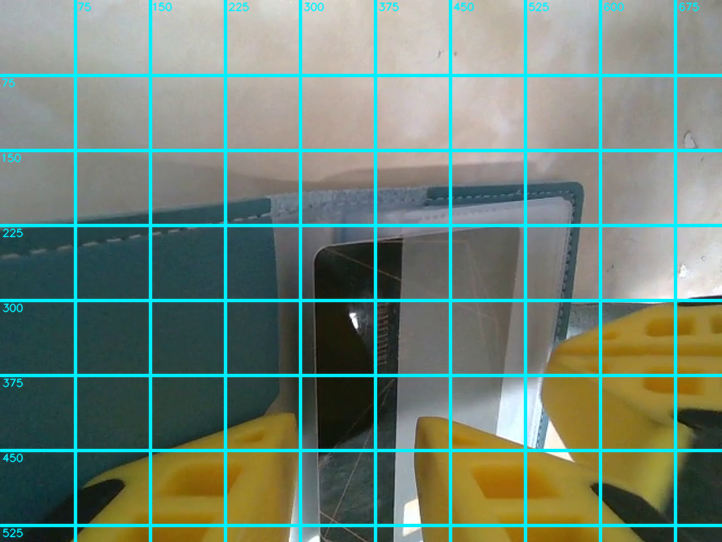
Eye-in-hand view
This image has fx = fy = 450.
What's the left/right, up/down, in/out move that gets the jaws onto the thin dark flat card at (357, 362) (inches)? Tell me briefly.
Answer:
0.0 inches to the left, 0.6 inches up and 0.2 inches forward.
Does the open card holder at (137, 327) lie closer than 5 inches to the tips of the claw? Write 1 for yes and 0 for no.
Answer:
1
